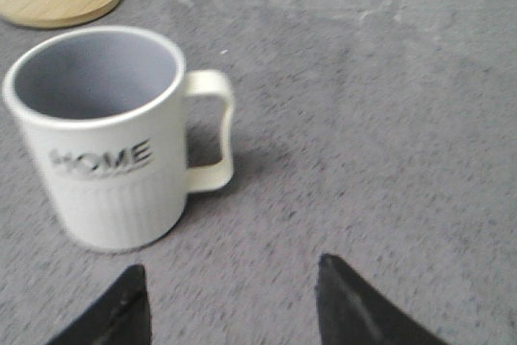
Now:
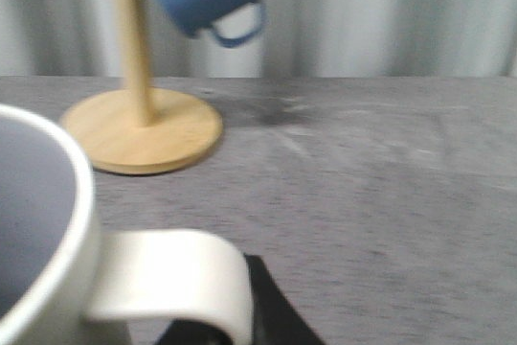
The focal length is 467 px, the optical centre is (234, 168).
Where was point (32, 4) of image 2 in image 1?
out of view
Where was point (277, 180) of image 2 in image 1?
[166, 25]
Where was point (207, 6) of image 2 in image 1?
out of view
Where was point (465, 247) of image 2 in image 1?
[292, 57]
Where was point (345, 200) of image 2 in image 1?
[215, 35]
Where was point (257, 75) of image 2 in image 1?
out of view
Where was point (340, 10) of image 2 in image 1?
out of view
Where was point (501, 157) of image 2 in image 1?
out of view
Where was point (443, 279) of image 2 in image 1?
[271, 76]
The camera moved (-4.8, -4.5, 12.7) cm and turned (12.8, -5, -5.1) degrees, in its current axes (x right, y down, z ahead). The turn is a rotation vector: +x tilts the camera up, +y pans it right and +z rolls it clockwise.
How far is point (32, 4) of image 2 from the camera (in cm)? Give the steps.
Same point in image 1: out of view, so can't triangulate
Depth: about 48.2 cm
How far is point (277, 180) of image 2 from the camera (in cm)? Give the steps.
Same point in image 1: (166, 25)
Lens distortion: small
With the camera's turn undone = (166, 25) rotated by (-12.8, 5, 5.1) degrees = (217, 131)
Disparity in x = 217 - 277 = -60 px
Pixels from centre = 217 - 234 = -17 px
Depth = (focal length * move right - pixels from centre * move ahead) / disparity = (467 * (-4.8) - (-17) * 12.7) / (-60) = (-2241.6 - (-215.9)) / (-60) = -2025.7 / (-60) = 33.8 cm
